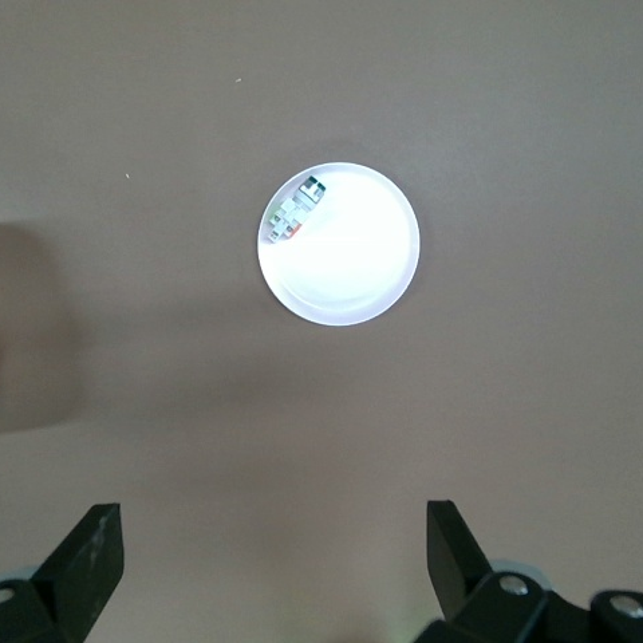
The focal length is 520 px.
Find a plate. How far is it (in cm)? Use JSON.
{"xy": [339, 273], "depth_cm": 60.8}
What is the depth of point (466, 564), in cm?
11.5
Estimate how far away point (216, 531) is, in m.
0.679
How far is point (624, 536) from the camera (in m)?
0.659
